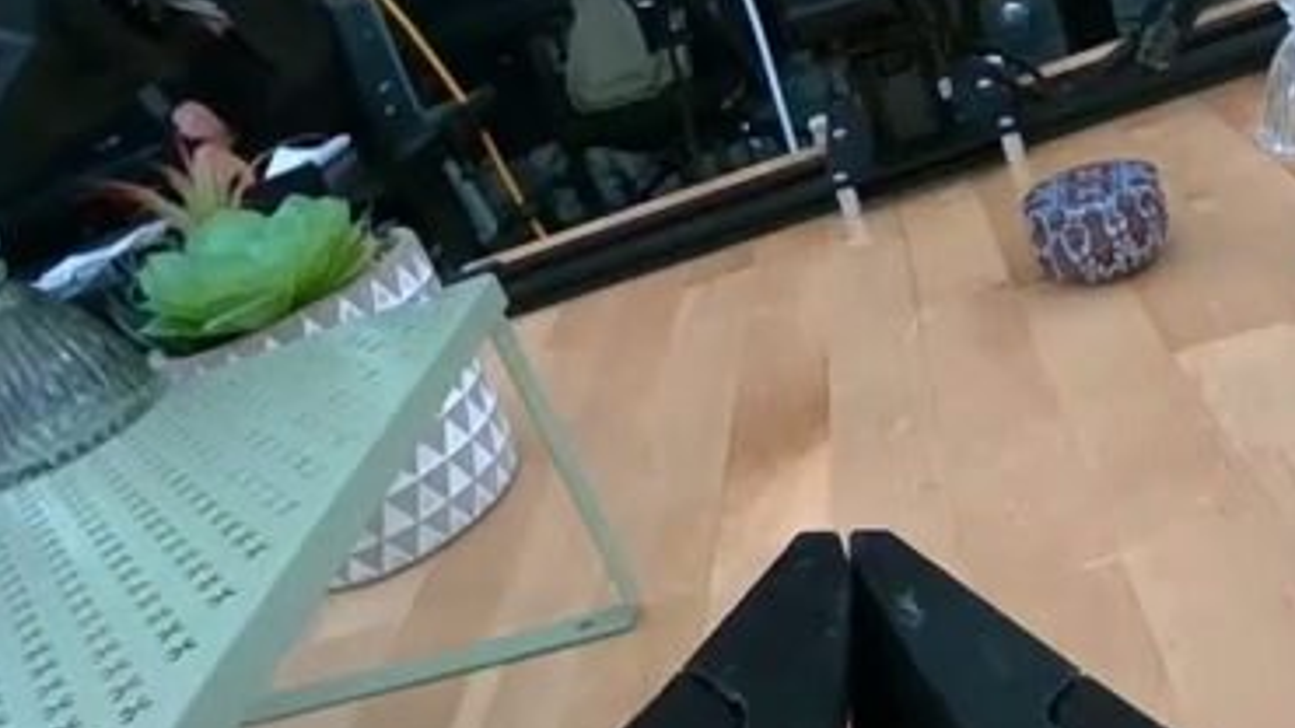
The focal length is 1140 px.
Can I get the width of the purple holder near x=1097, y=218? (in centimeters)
6 cm
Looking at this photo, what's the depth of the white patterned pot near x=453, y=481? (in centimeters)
53 cm
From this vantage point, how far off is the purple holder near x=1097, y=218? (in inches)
20 in
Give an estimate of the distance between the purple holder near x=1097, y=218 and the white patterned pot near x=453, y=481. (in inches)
13 in
